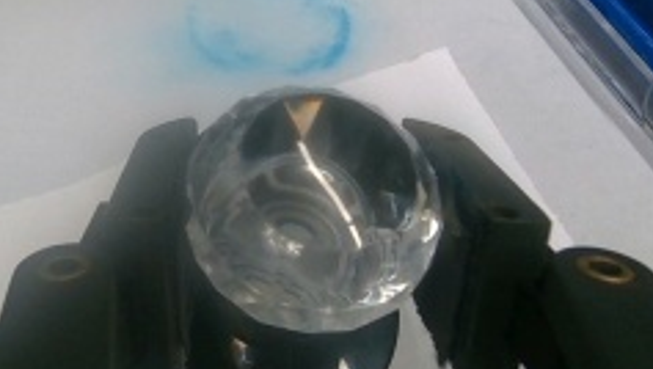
Of the white paper sheet near [17, 238] and point [216, 92], the lower depth value goes to the white paper sheet near [17, 238].
From the lens, point [582, 213] is about 161 millimetres away.
The Euclidean distance from point [582, 213] to the white paper sheet near [17, 238] measures 140 millimetres.
Point [230, 72] lies at roughly 166 millimetres from the camera.
Of point [615, 345] and point [563, 26], the one sitting further away is point [563, 26].
The Euclidean distance from point [216, 92] to point [230, 72] measures 8 millimetres.
Measured in 3D, the distance from point [563, 26] to point [615, 345] is 149 millimetres.
